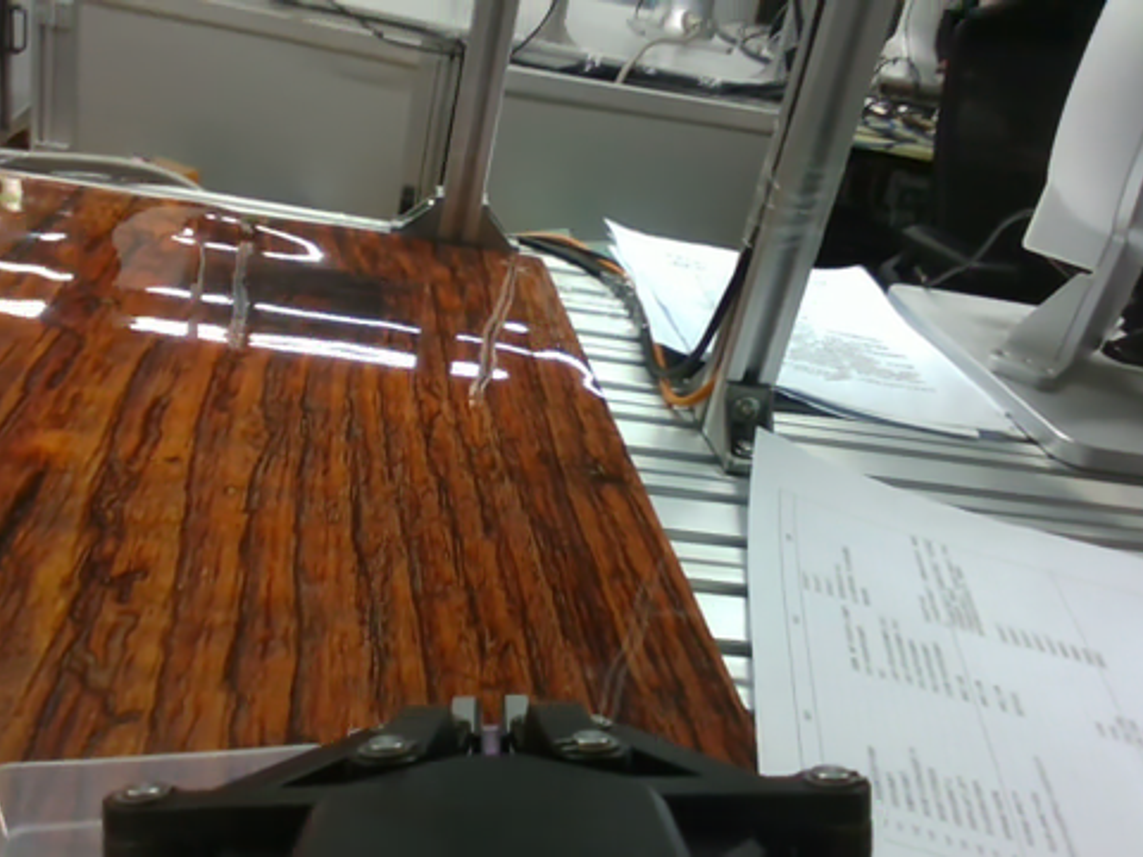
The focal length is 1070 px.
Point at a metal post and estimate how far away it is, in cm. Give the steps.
Pixel: (844, 36)
Endpoints: (752, 215), (820, 237)
Apparent size = sqrt((820 - 752)^2 + (237 - 215)^2) = 71 px
Actual size: about 3.5 cm
Depth = focal length * actual size / apparent size = 1070 * 3.5 / 71 = 52.7 cm
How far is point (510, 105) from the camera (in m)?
2.06
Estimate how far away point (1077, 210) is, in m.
0.71
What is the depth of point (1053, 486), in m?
0.62
